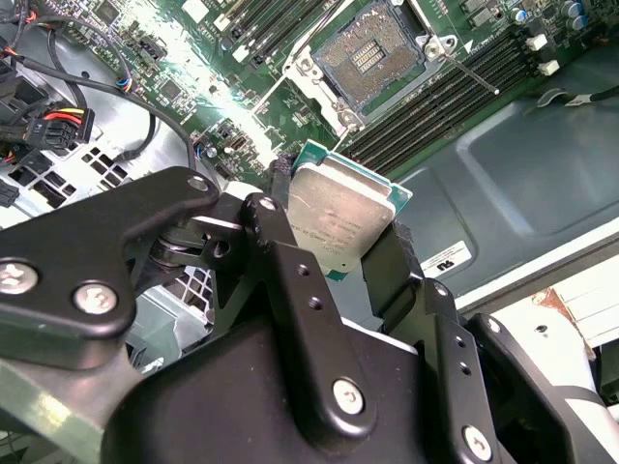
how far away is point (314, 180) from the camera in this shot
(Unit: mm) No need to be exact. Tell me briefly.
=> The z-distance from the camera to point (314, 180) is 140 mm.
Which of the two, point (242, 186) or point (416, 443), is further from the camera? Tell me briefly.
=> As for point (242, 186) and point (416, 443), the farther away is point (242, 186).
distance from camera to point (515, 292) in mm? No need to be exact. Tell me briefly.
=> The range from the camera to point (515, 292) is 178 mm.
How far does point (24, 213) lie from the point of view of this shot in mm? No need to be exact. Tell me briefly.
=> Seen from the camera, point (24, 213) lies at a depth of 240 mm.
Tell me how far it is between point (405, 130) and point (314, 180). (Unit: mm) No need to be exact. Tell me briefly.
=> The 3D distance between point (405, 130) and point (314, 180) comes to 172 mm.
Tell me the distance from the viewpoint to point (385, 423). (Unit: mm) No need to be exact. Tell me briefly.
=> Relative to the camera, point (385, 423) sits at a depth of 71 mm.
